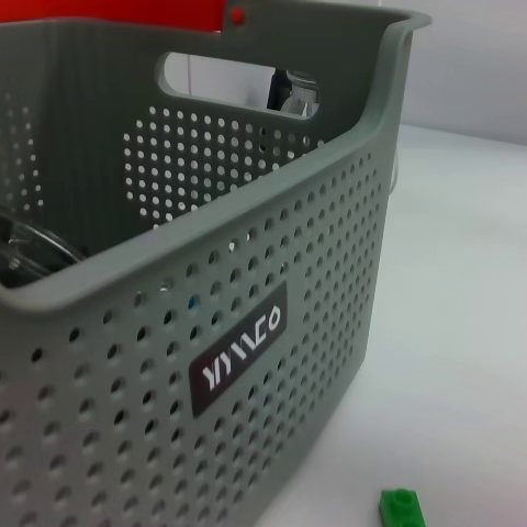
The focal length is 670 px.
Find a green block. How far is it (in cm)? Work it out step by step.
Position in the image: (400, 509)
Edges: (380, 508), (419, 508)
Size in the image = 419 - 380 = 39 px
Real size ~ 1.7 cm
Depth = focal length * real size / size in the image = 670 * 1.7 / 39 = 29.2 cm
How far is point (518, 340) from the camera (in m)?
0.43
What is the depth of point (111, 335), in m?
0.16
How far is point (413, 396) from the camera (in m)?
0.37
